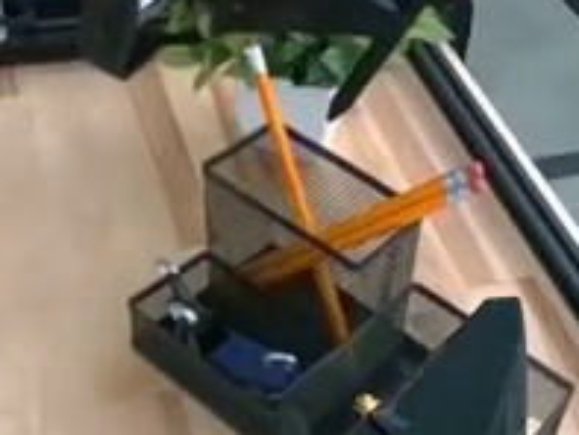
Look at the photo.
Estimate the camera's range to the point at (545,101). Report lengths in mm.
2141
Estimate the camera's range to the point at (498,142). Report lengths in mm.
653
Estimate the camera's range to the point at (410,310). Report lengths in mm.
541
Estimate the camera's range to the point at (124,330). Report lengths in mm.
550
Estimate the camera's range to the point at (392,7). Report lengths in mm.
399
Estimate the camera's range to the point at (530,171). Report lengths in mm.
631
